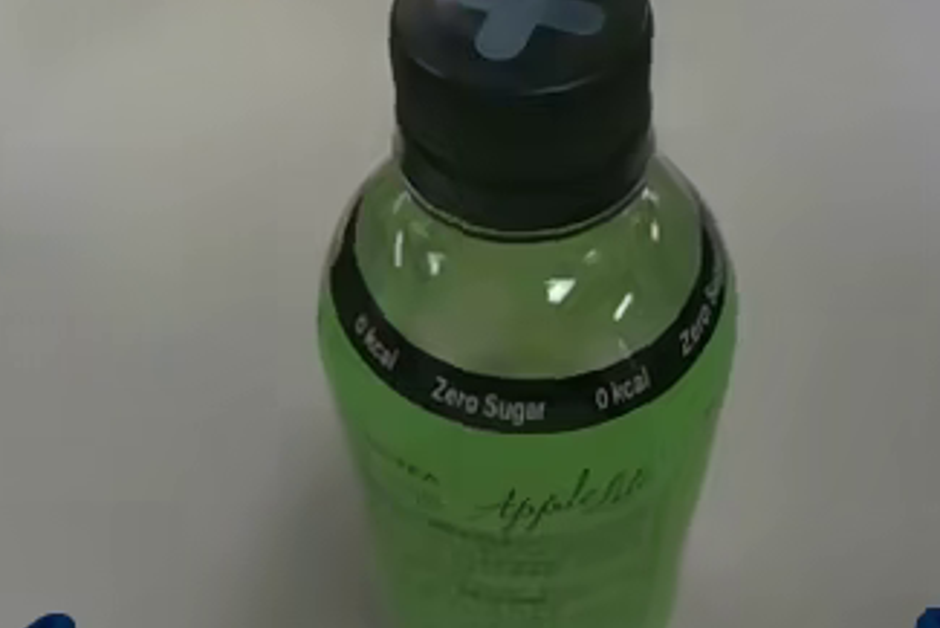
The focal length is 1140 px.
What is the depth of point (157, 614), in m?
0.299
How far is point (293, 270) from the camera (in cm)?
36.6
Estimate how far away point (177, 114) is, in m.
0.411
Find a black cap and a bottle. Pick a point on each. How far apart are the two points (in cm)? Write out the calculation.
Black cap: at (507, 79), depth ≈ 12.0 cm
Bottle: at (524, 357), depth ≈ 14.5 cm
Offset in the image plane ≈ 3.0 cm
Depth offset = 14.5 − 12.0 = 2.5 cm
Straight-line distance = √(offset in the image plane² + depth offset²) = √(3.0² + 2.5²) = 3.9 cm
